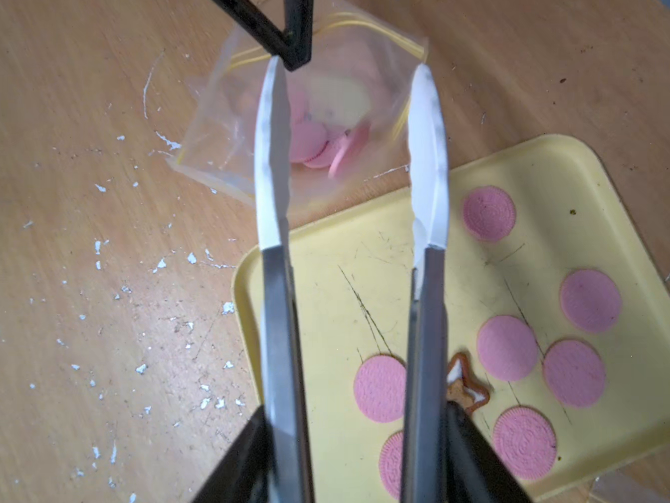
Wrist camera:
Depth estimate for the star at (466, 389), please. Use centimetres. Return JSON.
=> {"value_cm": 23.8}
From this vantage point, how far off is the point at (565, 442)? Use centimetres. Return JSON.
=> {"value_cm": 23.7}
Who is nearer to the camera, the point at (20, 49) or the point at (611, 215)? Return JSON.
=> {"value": "point at (611, 215)"}
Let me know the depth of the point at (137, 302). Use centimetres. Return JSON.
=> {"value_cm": 28.3}
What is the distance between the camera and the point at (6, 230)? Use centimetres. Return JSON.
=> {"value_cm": 30.4}
